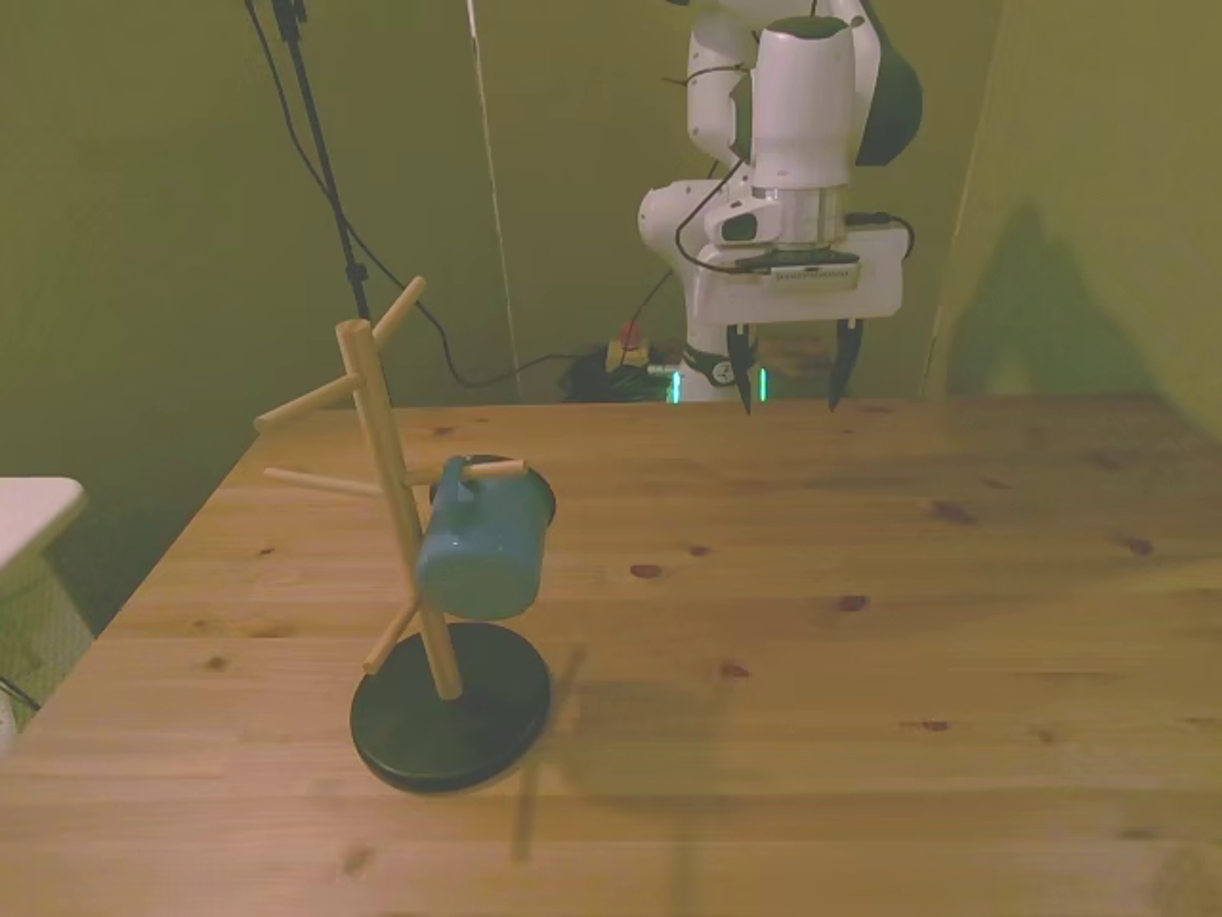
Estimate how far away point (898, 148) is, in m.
0.709
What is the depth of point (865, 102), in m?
0.683
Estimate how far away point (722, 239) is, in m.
0.671
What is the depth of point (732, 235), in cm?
66.9
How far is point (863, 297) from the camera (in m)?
0.703
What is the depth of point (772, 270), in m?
0.698
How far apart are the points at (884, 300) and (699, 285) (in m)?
0.175
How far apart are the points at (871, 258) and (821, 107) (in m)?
0.146
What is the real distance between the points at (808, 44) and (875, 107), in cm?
12.3
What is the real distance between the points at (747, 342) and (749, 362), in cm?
2.0
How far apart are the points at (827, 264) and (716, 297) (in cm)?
10.5
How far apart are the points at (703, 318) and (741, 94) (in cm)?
20.1
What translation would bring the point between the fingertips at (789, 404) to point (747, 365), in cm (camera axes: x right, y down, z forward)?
-4.9, -3.6, -2.9
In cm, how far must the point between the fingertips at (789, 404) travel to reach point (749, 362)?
6.9
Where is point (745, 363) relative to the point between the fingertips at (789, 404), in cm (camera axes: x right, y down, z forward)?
-5.1, -3.8, -2.9
